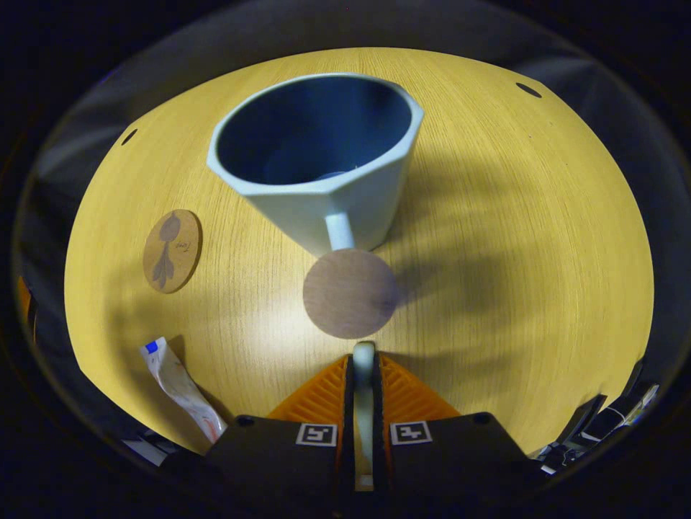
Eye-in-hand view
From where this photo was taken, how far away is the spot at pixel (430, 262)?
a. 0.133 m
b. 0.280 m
a.

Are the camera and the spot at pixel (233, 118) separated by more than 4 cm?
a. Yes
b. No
a.

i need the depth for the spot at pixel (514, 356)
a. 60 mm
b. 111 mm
b.

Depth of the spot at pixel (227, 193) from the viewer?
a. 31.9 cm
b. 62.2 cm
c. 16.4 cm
c.

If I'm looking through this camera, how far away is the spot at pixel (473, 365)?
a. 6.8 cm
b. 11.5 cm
b.

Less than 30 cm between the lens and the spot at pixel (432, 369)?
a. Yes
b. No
a.

